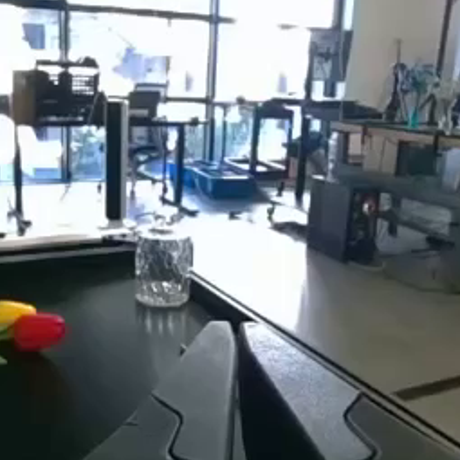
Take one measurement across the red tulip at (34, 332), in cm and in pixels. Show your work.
Real size ≈ 4.8 cm
Opposite edges: (11, 332), (65, 332)
Size in the image = 65 − 11 = 54 px
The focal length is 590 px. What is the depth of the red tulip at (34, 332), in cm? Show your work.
Distance = focal length × real size / size in the image = 590 × 4.8 / 54 = 52.4 cm
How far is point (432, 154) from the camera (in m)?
3.559
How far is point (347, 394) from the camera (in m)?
0.077
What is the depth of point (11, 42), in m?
4.538
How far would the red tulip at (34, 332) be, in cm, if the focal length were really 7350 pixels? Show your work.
Distance = focal length × real size / size in the image = 7350 × 4.8 / 54 = 653.3 cm
